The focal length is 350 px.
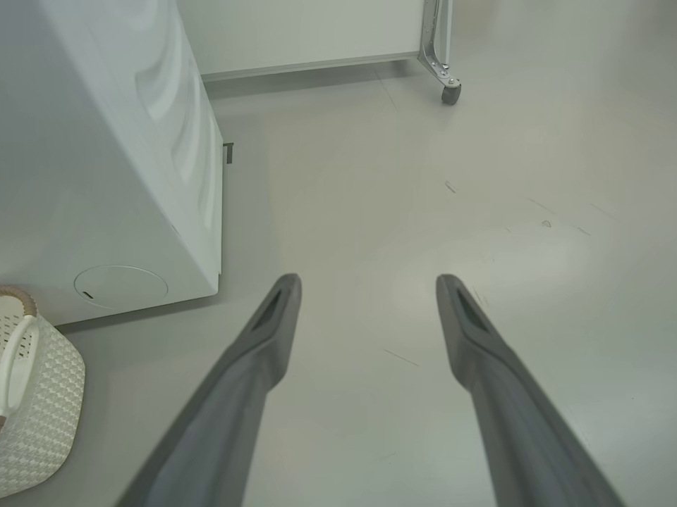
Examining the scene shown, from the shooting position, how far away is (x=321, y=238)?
0.641m

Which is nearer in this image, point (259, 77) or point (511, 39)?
point (259, 77)

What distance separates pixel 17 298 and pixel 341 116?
746mm

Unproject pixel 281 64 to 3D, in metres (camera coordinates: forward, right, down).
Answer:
(0.916, -0.149, -0.501)

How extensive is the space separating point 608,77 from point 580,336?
3.191 feet

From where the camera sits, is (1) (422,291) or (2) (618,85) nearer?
(1) (422,291)

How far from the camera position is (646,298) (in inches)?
20.75

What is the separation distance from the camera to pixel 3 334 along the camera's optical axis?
46.3 cm

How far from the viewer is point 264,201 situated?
0.707m

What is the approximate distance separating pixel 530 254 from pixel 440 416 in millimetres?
338

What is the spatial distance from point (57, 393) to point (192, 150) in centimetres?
36.0

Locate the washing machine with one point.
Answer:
(116, 141)

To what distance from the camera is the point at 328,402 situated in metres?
0.455

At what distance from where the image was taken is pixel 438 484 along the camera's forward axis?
0.388 meters

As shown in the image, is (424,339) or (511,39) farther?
(511,39)

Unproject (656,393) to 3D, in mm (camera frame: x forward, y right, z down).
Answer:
(433, 428, 190)

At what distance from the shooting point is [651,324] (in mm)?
498

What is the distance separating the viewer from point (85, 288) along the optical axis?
18.04 inches
